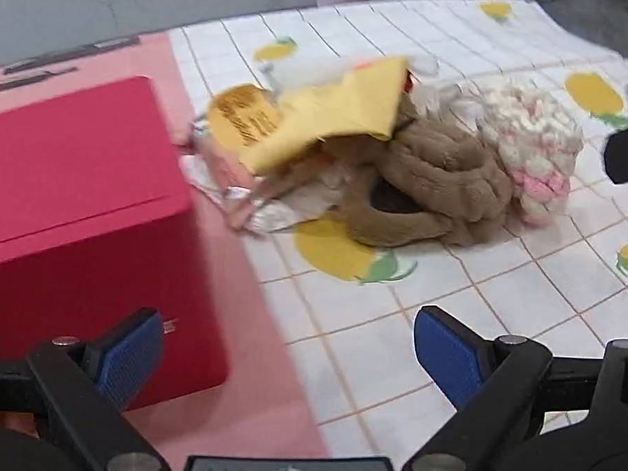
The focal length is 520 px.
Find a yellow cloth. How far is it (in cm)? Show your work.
Location: (357, 105)
Edge pixels: (243, 151), (401, 93)
Size in the image = sqrt((401 - 243)^2 + (151 - 93)^2) = 168 px
Physical size ≈ 11.2 cm
Distance from the camera = focal length * physical size / size in the image = 520 * 11.2 / 168 = 34.7 cm
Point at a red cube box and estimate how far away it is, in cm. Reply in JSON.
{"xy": [51, 221], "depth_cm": 17.5}
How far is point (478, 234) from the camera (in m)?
0.31
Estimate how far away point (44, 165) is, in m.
0.20
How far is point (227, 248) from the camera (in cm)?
32.4
